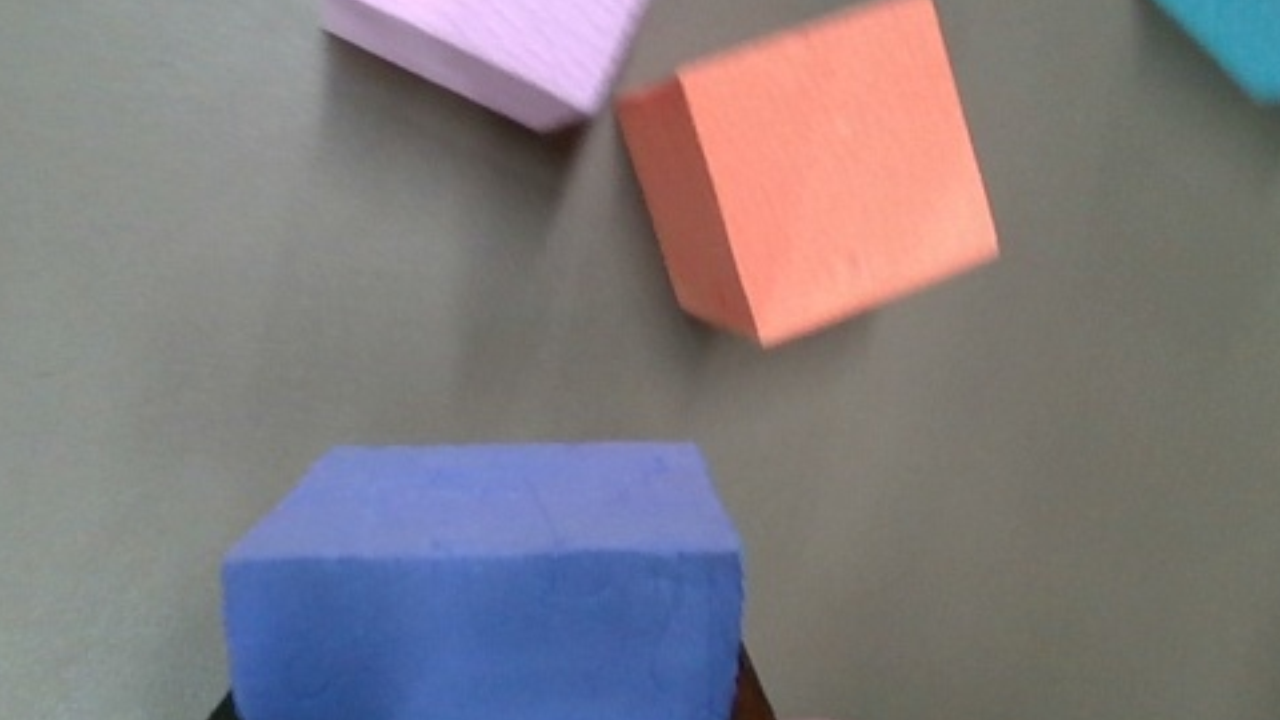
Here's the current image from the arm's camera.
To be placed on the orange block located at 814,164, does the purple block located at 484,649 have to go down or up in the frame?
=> up
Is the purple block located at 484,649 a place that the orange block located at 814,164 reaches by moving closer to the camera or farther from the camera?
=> closer
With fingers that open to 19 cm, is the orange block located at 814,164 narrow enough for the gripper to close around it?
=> Yes
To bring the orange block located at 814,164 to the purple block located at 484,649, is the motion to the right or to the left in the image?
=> left
